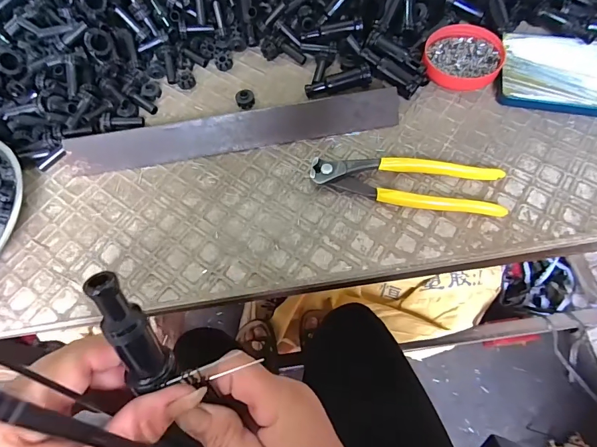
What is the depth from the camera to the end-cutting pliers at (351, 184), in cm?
34.8
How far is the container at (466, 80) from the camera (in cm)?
40.1
